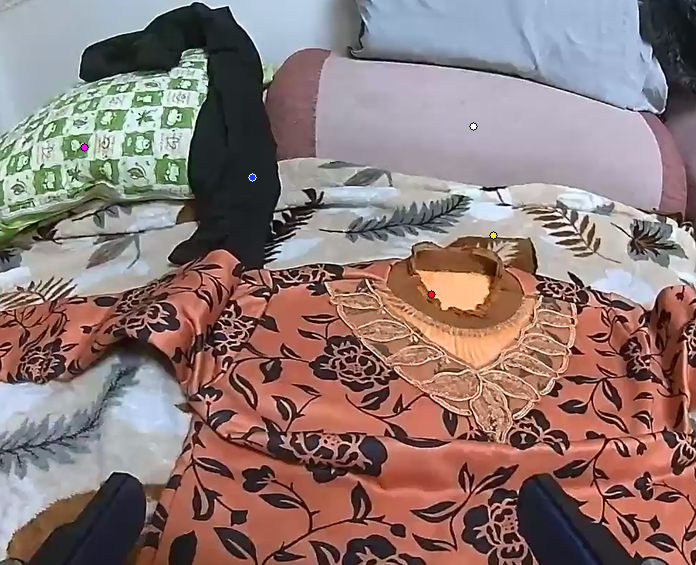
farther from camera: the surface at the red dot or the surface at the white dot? The surface at the white dot
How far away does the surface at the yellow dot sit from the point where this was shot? Approx. 572 mm
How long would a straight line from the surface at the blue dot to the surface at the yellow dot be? Approx. 331 mm
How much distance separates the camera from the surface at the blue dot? Approx. 557 mm
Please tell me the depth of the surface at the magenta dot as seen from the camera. Approx. 492 mm
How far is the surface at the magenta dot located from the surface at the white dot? Approx. 569 mm
